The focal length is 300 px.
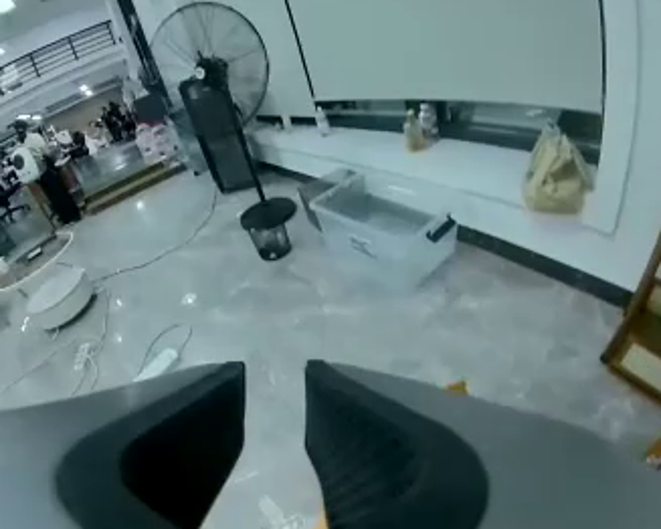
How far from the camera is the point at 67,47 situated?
11.189ft

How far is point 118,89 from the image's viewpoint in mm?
4266

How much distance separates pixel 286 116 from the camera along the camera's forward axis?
239.8 centimetres

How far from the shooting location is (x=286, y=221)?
77.87 inches

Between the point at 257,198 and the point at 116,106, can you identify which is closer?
the point at 257,198

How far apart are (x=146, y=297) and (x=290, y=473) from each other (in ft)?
4.333

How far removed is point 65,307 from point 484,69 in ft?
8.062

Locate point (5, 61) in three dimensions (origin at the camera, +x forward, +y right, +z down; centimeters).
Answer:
(283.7, -575.4, -348.5)

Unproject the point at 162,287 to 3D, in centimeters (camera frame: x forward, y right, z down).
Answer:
(169.0, -99.6, 16.7)

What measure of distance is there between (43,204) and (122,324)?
9.546 ft

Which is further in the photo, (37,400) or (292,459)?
(37,400)

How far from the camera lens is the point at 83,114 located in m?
4.112

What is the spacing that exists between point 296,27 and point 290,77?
0.433 m

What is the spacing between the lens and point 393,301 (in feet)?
4.302

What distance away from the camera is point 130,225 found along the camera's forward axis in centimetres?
259.9

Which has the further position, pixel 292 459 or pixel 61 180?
pixel 61 180

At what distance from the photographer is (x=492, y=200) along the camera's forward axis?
121.7cm

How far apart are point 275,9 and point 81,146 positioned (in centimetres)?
472.1

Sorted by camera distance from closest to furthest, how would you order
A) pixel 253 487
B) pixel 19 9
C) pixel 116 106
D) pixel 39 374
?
pixel 253 487, pixel 39 374, pixel 19 9, pixel 116 106

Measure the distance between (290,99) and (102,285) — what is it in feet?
6.695

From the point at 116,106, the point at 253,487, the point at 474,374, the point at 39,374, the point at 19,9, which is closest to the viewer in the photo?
the point at 253,487

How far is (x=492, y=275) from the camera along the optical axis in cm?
128.8

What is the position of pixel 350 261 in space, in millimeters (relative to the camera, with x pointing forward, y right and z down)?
(1543, 101, -13)
